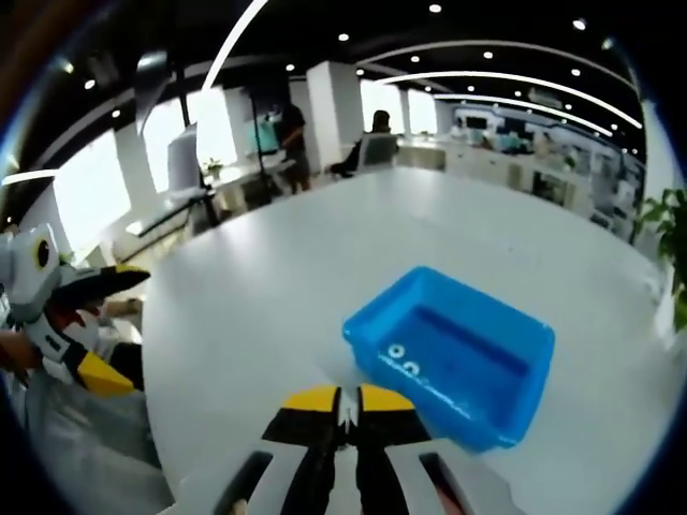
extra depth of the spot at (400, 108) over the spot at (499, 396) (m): 4.244
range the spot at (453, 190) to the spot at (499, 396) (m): 0.674
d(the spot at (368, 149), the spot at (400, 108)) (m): 4.389
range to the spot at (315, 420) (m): 0.070
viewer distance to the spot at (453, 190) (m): 0.658
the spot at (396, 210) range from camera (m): 0.530
